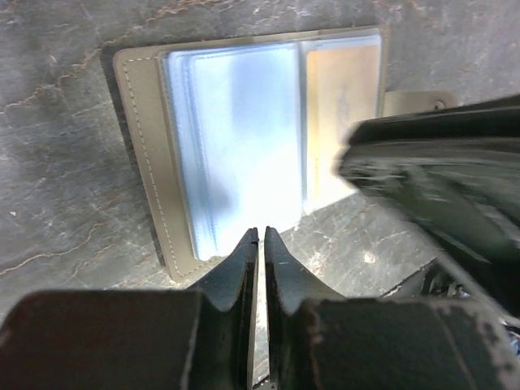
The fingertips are 2.8cm off the table.
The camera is 13.2cm above the table.
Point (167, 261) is 0.0cm above the table.
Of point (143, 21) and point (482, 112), point (482, 112) is higher.
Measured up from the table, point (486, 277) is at 10.7cm.
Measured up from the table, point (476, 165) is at 9.9cm.
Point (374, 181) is 7.3cm above the table.
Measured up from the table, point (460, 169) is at 9.6cm.
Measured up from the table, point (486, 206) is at 10.2cm.
